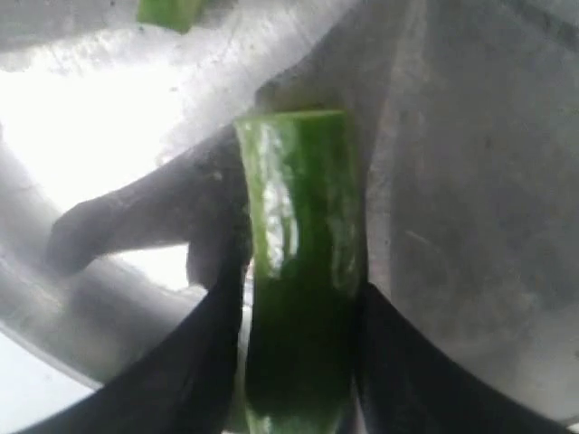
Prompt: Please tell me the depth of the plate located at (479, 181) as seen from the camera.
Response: 11 cm

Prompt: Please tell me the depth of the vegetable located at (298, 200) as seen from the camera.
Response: 9 cm

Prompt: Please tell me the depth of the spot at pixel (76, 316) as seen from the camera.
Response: 11 cm

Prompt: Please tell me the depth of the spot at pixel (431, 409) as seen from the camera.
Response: 7 cm

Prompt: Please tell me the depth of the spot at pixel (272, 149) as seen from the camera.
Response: 9 cm

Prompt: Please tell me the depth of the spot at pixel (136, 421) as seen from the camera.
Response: 6 cm

